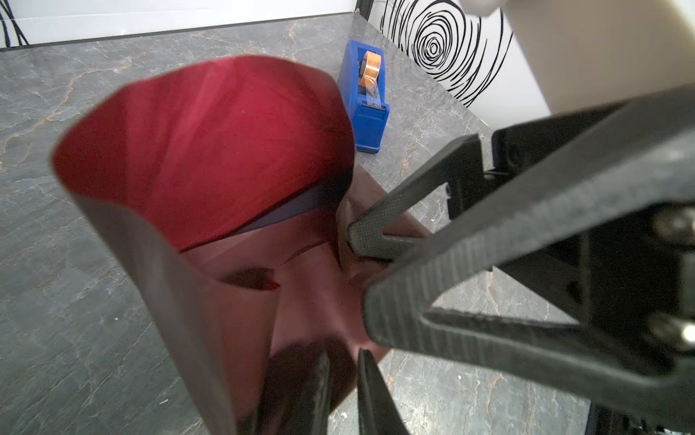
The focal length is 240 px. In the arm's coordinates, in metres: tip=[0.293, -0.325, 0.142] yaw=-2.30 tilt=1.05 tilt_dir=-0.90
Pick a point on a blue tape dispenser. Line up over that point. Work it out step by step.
Blue tape dispenser: at (363, 70)
Spot straight below the gripper: (345, 357)
Gap right in the picture: about 0.048 m
Gap up in the picture: about 0.342 m
Picture right, in the arm's axes = (cos(yaw), sin(yaw)) = (cos(-2.30), sin(-2.30)) = (-0.666, -0.746)
Picture up, in the arm's axes = (-sin(yaw), cos(yaw)) = (0.746, -0.666)
Move = gap right * picture right + gap up * picture up = 0.048 * (-0.666, -0.746) + 0.342 * (0.746, -0.666) = (0.223, -0.264) m
Goal = tip + move = (0.293, -0.325) + (0.223, -0.264) = (0.516, -0.589) m
Length of the move = sqrt(0.223^2 + (-0.264)^2) = 0.346 m
Already lined up (within 0.02 m)? 0.346 >= 0.02, so no
